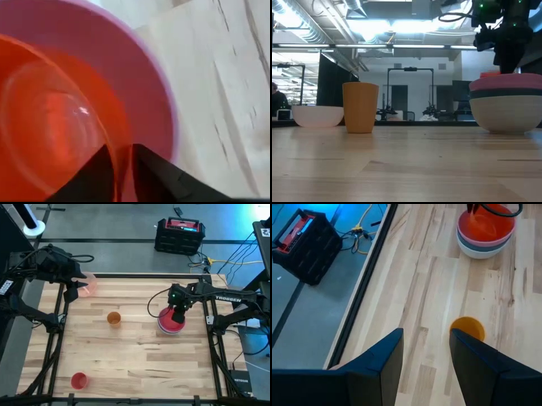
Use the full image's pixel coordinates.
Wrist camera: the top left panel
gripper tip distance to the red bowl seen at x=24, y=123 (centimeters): 7.9
